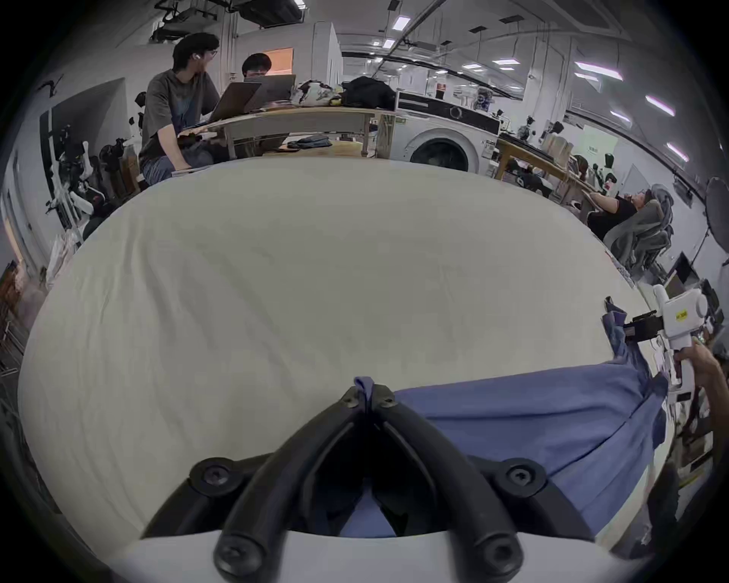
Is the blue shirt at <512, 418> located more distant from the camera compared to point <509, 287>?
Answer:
No.
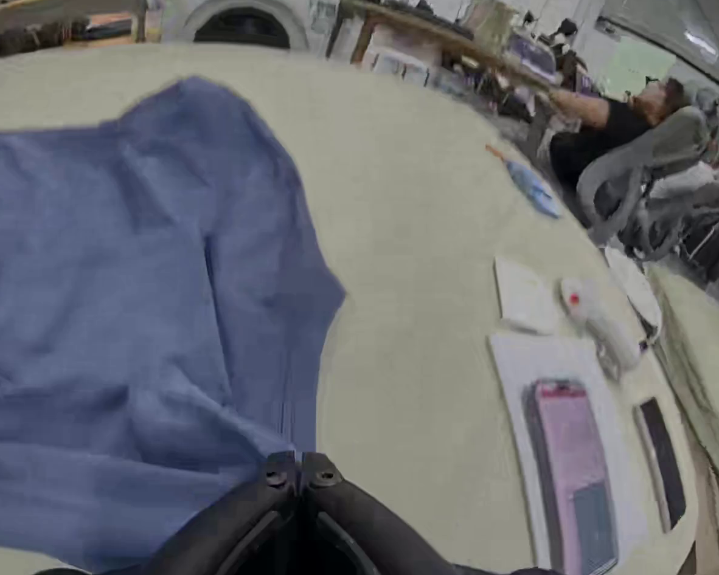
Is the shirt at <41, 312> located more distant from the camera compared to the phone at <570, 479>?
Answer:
No.
